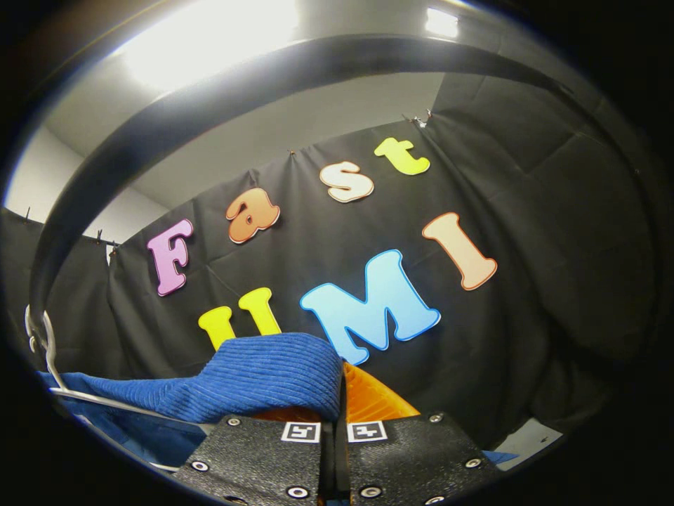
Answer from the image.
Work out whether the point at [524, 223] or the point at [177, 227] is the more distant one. point at [177, 227]
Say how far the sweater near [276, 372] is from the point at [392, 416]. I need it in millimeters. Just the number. 69
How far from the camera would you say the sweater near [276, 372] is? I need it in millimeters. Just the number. 108
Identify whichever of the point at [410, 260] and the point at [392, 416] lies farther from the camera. point at [410, 260]
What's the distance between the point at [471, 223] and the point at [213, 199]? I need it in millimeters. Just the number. 1130
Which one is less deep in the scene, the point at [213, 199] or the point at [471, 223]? point at [471, 223]
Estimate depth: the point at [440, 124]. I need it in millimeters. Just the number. 830
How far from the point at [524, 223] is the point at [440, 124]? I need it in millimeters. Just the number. 642
